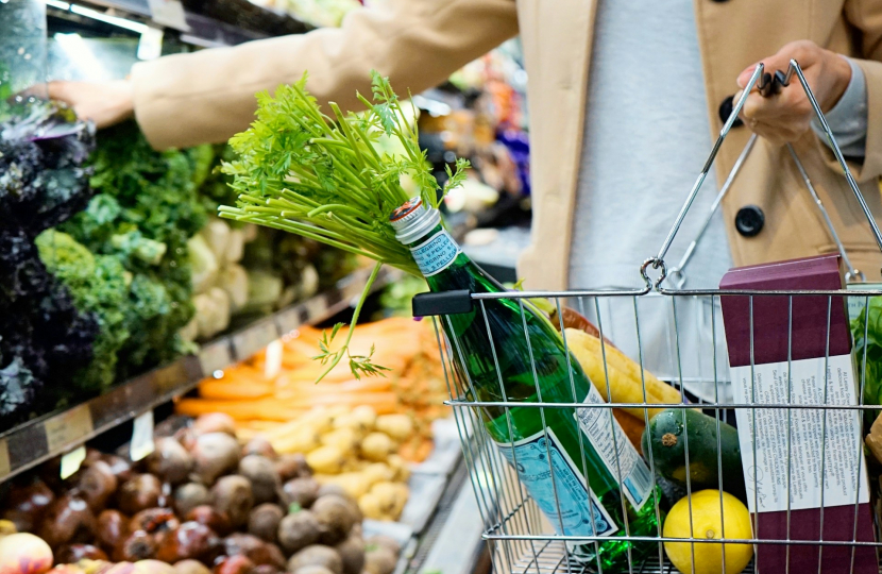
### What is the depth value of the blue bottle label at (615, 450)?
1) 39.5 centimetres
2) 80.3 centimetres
2

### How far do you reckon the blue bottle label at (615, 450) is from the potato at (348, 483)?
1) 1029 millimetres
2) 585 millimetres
1

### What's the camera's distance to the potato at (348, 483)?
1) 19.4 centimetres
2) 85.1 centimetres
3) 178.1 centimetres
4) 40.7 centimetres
3

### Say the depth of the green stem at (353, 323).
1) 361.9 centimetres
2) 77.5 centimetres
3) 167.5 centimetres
2

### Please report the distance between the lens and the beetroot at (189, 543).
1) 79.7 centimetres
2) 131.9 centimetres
2

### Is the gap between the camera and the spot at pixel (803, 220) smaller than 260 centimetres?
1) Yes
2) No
1

